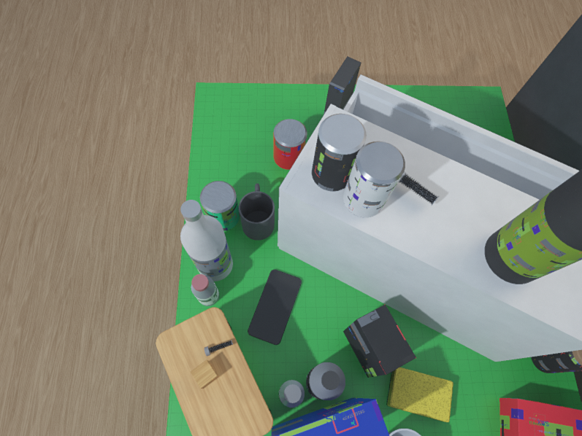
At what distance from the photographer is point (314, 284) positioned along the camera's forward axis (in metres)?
0.92

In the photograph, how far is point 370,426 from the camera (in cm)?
62.2

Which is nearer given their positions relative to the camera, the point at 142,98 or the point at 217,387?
the point at 217,387

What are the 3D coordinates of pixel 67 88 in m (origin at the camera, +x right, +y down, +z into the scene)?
(-1.072, -0.622, 2.035)

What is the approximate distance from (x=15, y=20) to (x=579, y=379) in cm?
277.2

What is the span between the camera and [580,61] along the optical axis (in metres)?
0.95

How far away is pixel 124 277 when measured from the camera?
1696 mm

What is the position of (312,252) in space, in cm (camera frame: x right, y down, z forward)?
(4.4, 7.0, 85.4)

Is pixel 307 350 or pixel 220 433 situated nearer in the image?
pixel 220 433

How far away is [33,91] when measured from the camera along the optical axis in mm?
2021

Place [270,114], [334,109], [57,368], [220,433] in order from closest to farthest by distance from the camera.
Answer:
[220,433] < [334,109] < [270,114] < [57,368]

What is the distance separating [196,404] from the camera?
0.69m

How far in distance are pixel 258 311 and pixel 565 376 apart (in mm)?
641

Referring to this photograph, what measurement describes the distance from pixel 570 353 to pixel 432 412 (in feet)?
0.87

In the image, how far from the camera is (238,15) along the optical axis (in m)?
2.26

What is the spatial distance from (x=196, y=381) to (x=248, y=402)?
3.67 inches

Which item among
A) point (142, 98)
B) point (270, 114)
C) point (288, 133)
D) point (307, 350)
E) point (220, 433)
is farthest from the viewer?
point (142, 98)

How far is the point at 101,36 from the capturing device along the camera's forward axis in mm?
2168

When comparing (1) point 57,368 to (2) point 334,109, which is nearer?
(2) point 334,109

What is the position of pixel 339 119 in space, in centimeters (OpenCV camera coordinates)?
(6.8, -13.7, 58.4)

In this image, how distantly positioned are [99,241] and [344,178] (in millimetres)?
1419

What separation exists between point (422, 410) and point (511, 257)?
1.257 ft

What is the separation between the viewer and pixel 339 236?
716 mm
